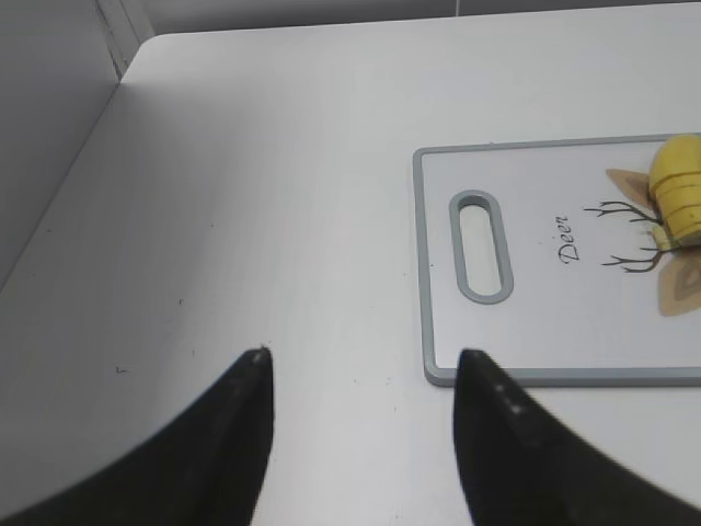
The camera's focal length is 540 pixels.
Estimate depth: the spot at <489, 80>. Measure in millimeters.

540

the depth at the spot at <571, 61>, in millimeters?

546

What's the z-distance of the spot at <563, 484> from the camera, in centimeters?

7.0

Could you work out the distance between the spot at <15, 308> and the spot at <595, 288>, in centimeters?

42.8

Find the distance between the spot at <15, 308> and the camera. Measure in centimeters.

41.7

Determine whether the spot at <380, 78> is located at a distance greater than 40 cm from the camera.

yes

